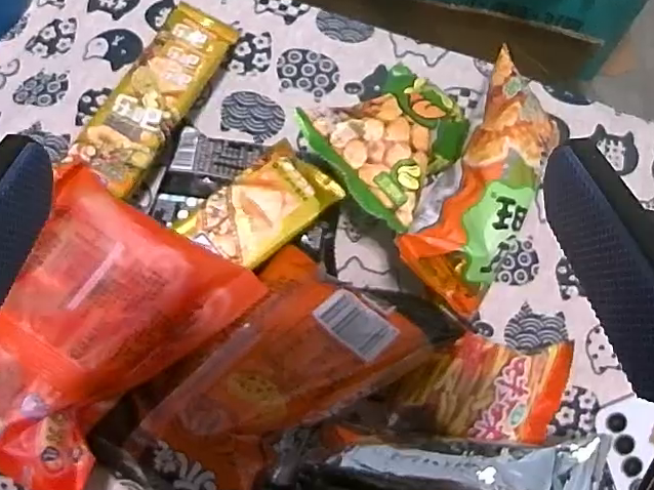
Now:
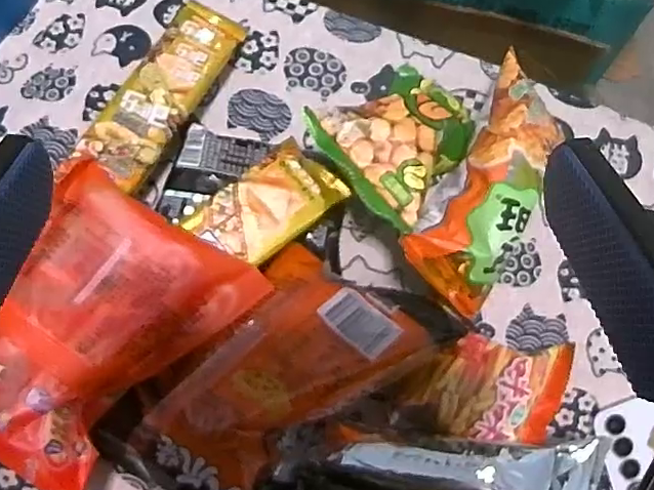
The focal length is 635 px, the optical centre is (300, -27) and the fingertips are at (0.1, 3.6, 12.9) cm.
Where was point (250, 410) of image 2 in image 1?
[245, 413]
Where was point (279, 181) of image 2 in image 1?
[272, 183]
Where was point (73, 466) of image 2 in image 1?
[69, 473]
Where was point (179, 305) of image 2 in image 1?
[172, 310]
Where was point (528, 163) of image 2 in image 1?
[523, 160]
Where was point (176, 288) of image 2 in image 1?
[169, 292]
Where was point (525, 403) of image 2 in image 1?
[524, 402]
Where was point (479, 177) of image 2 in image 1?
[474, 176]
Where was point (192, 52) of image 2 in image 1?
[183, 55]
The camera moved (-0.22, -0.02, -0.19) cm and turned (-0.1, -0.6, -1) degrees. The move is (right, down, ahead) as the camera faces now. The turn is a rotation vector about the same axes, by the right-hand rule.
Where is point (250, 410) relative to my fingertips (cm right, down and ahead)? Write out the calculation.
Same point in image 1: (245, 413)
Lens distortion: too large to triangulate
Depth ≈ 20.6 cm
Right of the camera ≈ -1.9 cm
Down from the camera ≈ 17.2 cm
From the fingertips = (right, down, depth) - fingertips = (-1.9, 17.2, 20.6) - (0.1, 3.6, 12.9) = (-2.0, 13.6, 7.7) cm
Between the fingers? no
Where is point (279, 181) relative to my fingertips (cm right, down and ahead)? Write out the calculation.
Same point in image 1: (272, 183)
Lens distortion: small
Corrected for the turn = (272, 183) rotated by (0.1, 0.6, 1) degrees = (275, 181)
Disparity in x = 275 - 279 = -4 px, too small to triangulate
Depth ≈ 30.2 cm
Right of the camera ≈ -1.0 cm
Down from the camera ≈ 10.3 cm
From the fingertips = (right, down, depth) - fingertips = (-1.0, 10.3, 30.2) - (0.1, 3.6, 12.9) = (-1.1, 6.7, 17.3) cm
Between the fingers? no
